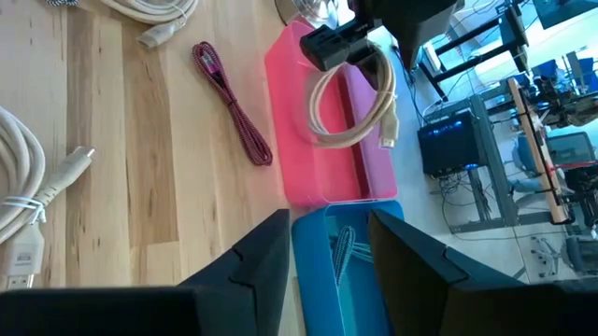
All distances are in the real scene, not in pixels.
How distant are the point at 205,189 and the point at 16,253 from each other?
157mm

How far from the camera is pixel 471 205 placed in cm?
298.7

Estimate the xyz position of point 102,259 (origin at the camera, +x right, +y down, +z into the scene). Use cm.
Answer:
(-16.7, 7.5, 24.7)

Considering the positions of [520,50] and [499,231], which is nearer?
[520,50]

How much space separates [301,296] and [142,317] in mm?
371

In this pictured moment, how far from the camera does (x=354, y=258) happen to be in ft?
1.510

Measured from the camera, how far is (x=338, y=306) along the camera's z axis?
0.330m

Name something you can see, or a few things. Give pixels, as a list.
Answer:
- beige coiled USB cable (350, 98)

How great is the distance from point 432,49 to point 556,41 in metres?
1.236

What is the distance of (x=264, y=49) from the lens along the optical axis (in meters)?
0.455

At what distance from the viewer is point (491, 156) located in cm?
257.8

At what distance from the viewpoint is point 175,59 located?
344 millimetres

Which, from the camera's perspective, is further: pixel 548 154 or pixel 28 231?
pixel 548 154

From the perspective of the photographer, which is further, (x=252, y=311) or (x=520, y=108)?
(x=520, y=108)

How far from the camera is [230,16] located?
1.393 ft

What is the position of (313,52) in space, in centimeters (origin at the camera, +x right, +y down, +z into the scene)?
(0.8, -11.6, 30.2)

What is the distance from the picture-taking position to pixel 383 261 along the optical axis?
0.295 feet

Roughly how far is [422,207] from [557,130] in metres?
2.025
